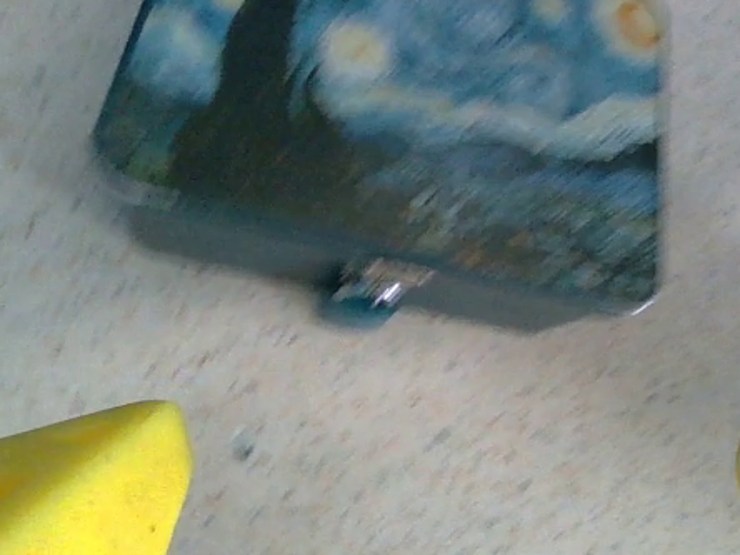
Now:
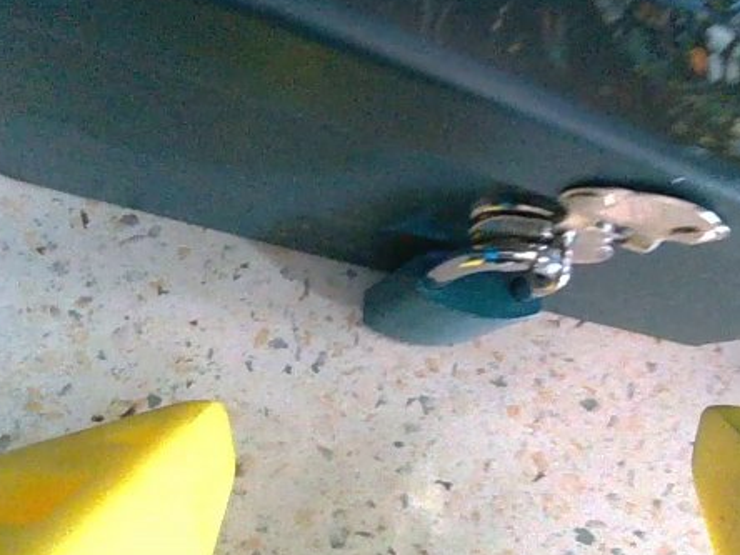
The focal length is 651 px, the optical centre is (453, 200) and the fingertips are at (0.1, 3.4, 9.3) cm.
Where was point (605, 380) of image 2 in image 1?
[461, 353]
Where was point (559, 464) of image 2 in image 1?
[428, 397]
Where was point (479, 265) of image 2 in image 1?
[348, 293]
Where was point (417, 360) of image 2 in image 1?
[344, 340]
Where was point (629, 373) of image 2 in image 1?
[478, 350]
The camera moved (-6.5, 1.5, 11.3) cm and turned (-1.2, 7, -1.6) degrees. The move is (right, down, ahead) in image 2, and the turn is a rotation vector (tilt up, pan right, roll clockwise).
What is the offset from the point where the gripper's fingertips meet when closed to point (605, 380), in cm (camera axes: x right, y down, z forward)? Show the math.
In image 1: (461, 353)
Lens distortion: small
Without the rotation = (461, 353) rotated by (1.2, -7, 1.6) degrees = (377, 339)
Shift in x = 377 - 605 = -228 px
Pixels from centre = 377 - 453 = -76 px
Depth = (focal length * move right - pixels from centre * move ahead) / shift = (651 * (-6.5) - (-76) * 11.3) / (-228) = (-4231.5 - (-858.8)) / (-228) = -3372.7 / (-228) = 14.8 cm
Right of the camera = (x - centre x) * depth / focal length = (605 - 453) * 14.8 / 651 = 3.5 cm
Down from the camera = (y - centre y) * depth / focal length = (380 - 200) * 14.8 / 651 = 4.1 cm
Offset = (right, down, depth) - fingertips = (3.5, 4.1, 14.8) - (0.1, 3.4, 9.3) = (3.4, 0.7, 5.5) cm
Between the fingers? no
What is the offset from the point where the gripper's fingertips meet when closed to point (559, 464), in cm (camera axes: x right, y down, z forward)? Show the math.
In image 1: (428, 397)
Lens distortion: small
Without the rotation = (428, 397) rotated by (1.2, -7, 1.6) degrees = (343, 383)
Shift in x = 343 - 559 = -216 px
Pixels from centre = 343 - 453 = -110 px
Depth = (focal length * move right - pixels from centre * move ahead) / shift = (651 * (-6.5) - (-110) * 11.3) / (-216) = (-4231.5 - (-1243)) / (-216) = -2988.5 / (-216) = 13.8 cm
Right of the camera = (x - centre x) * depth / focal length = (559 - 453) * 13.8 / 651 = 2.2 cm
Down from the camera = (y - centre y) * depth / focal length = (464 - 200) * 13.8 / 651 = 5.6 cm
Offset = (right, down, depth) - fingertips = (2.2, 5.6, 13.8) - (0.1, 3.4, 9.3) = (2.1, 2.2, 4.5) cm
Between the fingers? no
